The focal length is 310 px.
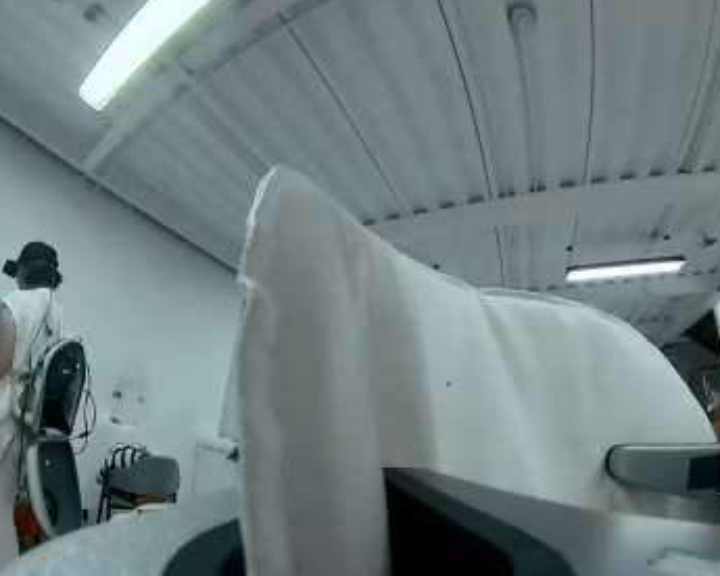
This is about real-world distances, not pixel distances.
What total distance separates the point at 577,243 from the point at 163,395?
4.259 meters

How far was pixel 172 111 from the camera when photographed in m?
1.879

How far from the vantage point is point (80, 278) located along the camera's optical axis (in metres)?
2.078

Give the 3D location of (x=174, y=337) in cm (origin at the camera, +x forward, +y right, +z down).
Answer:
(281.9, -184.5, 46.3)

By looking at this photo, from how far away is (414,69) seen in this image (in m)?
1.596

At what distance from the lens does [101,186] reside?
2309mm

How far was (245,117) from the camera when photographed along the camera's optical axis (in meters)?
1.969

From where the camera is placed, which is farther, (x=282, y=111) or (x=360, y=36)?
(x=282, y=111)

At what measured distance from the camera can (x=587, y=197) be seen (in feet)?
6.898

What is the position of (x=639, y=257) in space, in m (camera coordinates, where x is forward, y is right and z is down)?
(2.730, 2.963, -0.381)

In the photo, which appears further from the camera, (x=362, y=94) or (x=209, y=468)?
(x=209, y=468)

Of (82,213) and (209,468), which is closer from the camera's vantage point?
(82,213)

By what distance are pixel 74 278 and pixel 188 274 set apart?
1173 millimetres

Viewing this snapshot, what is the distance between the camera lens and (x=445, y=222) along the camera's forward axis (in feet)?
8.506

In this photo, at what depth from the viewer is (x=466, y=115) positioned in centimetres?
182.0

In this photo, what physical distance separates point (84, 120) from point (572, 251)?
4524 millimetres

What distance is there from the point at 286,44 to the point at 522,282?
3.357 m

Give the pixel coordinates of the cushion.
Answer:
[347, 420]
